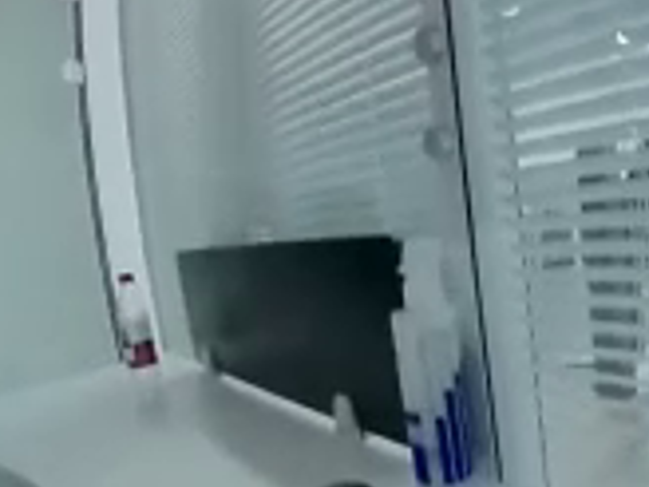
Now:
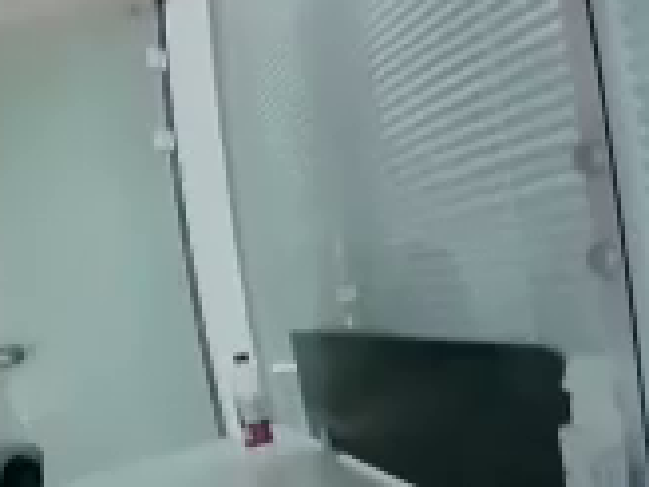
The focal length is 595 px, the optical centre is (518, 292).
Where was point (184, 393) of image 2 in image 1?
[83, 323]
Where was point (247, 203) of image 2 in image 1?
[145, 129]
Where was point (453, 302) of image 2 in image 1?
[318, 209]
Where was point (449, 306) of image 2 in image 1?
[315, 213]
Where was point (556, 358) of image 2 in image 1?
[393, 244]
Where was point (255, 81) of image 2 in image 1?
[156, 3]
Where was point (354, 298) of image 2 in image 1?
[238, 221]
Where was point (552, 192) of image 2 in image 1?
[403, 87]
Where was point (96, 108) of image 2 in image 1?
[8, 39]
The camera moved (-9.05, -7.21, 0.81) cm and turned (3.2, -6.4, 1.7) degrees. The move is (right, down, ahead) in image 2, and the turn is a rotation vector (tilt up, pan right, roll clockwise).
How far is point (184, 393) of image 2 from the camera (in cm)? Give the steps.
Match in image 1: (83, 323)
Lens distortion: too large to triangulate
Depth by eye ≈ 203.6 cm
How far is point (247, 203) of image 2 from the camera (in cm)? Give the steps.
Match in image 1: (145, 129)
Lens distortion: too large to triangulate
Depth by eye ≈ 131.1 cm
